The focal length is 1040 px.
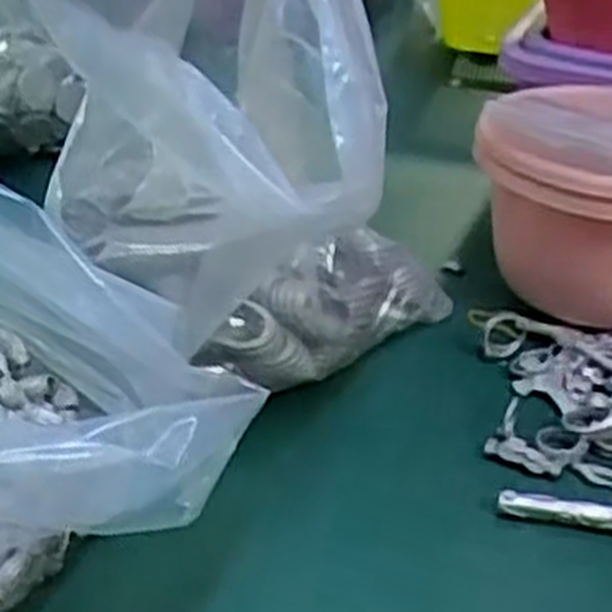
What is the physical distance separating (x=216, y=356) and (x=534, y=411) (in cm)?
15.7

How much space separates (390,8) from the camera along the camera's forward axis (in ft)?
3.358

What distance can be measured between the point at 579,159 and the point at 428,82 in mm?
353

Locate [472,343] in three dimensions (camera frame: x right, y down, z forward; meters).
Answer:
(0.089, 0.020, 0.563)

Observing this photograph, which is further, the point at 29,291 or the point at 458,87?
the point at 458,87

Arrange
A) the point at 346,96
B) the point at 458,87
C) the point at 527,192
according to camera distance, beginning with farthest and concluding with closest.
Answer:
the point at 458,87 > the point at 527,192 > the point at 346,96

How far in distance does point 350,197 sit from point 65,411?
5.73 inches

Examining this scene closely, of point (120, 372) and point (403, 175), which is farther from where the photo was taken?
point (403, 175)

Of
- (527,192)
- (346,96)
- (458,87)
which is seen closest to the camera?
(346,96)

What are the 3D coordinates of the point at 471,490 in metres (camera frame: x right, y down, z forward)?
(0.074, 0.083, 0.472)

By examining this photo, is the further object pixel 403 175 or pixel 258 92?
pixel 403 175

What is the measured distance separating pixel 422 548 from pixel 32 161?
421mm

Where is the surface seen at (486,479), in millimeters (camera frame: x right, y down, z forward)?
(81, 78, 475)

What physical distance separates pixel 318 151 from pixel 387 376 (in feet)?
0.526

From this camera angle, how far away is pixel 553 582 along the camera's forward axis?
16.61 inches

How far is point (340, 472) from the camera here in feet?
1.572

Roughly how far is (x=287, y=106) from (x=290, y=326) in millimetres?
107

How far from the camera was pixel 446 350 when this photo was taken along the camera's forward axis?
55.7cm

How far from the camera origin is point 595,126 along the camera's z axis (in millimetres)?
504

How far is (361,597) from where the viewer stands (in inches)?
16.30

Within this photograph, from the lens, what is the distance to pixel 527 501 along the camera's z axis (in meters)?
0.449

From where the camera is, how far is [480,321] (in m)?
0.576

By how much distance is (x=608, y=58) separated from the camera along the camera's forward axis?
629 millimetres
